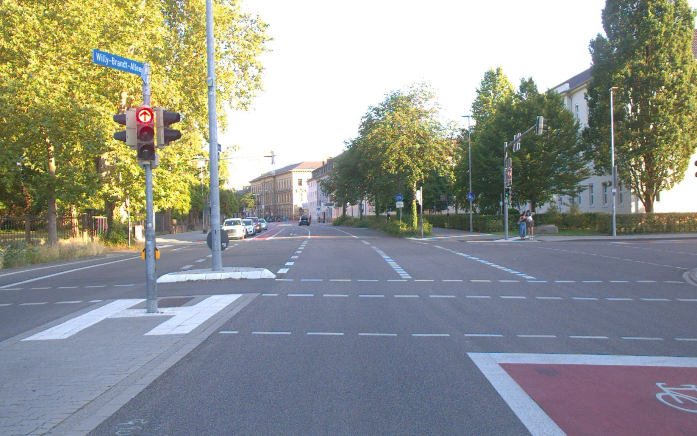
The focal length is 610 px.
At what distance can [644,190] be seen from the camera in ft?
137

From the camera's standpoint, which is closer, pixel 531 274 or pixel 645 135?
pixel 531 274

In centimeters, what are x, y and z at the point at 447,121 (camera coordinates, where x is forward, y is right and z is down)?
(4188, 681, -635)

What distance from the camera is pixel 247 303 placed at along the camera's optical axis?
10930mm

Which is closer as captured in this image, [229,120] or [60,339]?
[60,339]

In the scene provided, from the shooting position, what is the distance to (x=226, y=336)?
25.6 feet

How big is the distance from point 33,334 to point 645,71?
1556 inches

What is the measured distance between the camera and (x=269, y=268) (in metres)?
18.6

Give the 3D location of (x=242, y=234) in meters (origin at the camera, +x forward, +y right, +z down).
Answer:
(48.90, -8.46, 1.25)

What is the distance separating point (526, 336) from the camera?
311 inches

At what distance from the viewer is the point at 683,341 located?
782 centimetres

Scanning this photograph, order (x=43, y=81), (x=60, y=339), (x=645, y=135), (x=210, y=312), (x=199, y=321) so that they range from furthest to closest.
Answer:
(x=645, y=135), (x=43, y=81), (x=210, y=312), (x=199, y=321), (x=60, y=339)

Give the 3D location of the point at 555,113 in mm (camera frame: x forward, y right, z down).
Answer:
(45534, 15466, -7400)

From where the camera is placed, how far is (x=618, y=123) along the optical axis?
40283mm

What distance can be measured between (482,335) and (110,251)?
89.2 feet

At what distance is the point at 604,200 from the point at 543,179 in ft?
56.1

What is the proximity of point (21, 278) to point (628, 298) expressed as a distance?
656 inches

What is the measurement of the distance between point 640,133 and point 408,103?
15.2 metres

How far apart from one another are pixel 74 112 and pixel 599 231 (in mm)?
31971

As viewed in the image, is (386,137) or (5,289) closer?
(5,289)

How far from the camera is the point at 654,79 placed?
3859cm

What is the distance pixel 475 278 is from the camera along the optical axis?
15.4 m

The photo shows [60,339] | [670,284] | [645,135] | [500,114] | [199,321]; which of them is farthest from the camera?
[500,114]
